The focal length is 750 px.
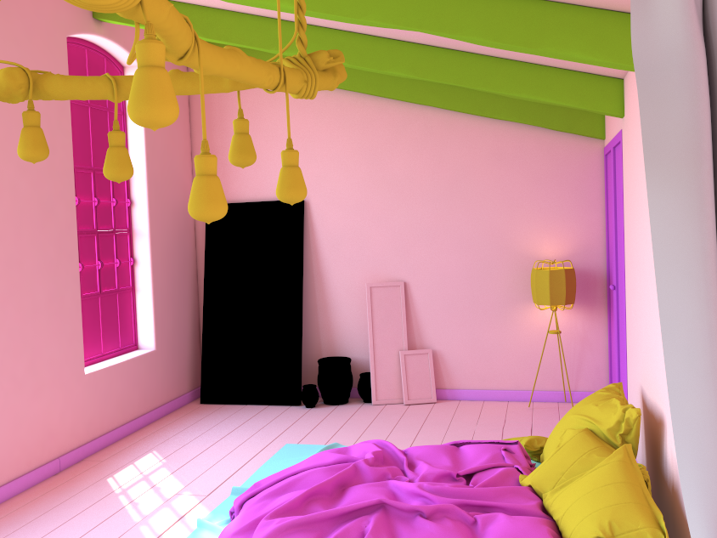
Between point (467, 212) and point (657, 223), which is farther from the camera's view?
point (467, 212)

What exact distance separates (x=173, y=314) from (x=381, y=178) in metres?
2.67

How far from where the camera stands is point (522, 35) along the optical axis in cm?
410

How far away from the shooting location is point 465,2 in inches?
164

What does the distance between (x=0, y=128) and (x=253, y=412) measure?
3743mm

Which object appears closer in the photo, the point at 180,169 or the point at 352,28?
the point at 352,28

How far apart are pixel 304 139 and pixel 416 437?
347 centimetres

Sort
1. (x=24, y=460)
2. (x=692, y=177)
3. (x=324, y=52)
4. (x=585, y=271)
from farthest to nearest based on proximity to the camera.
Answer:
(x=585, y=271) > (x=24, y=460) > (x=324, y=52) > (x=692, y=177)

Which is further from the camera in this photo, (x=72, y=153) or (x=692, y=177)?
(x=72, y=153)

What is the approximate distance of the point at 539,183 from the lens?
7705 millimetres

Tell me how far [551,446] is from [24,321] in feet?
13.0

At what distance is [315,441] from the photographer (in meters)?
6.70

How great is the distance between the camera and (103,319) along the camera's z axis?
717 cm

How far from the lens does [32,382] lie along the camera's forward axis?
5829 mm

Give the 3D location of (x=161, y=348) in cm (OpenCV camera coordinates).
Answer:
(-204, 82, 782)

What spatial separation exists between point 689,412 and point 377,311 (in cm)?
610

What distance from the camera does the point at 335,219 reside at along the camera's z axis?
8.24 metres

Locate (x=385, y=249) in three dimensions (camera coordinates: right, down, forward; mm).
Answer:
(288, -212, 8133)

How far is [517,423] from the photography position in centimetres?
705

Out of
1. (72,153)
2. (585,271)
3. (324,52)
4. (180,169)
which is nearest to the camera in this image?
(324,52)

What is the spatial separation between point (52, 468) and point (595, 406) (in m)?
4.19

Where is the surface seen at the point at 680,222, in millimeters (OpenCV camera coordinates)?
(814, -118, 1910)

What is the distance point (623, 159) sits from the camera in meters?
5.84
